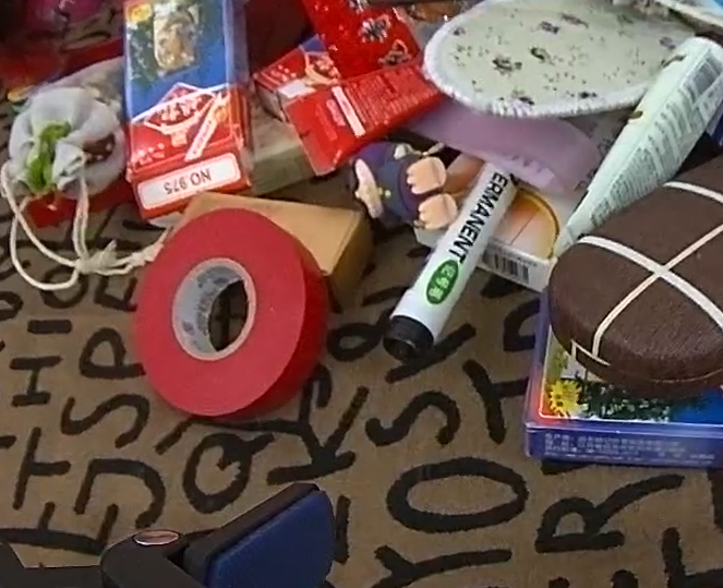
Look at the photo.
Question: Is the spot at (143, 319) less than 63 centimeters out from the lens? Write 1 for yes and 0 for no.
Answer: 1

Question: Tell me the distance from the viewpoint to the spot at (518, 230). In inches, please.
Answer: 11.3 inches

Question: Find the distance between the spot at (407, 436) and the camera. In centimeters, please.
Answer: 26.7 centimeters

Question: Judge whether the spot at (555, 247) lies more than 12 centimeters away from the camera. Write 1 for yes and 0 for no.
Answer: 1

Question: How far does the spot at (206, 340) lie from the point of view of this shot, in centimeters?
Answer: 29.8 centimeters

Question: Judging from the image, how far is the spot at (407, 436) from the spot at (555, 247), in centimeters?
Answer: 7.9 centimeters

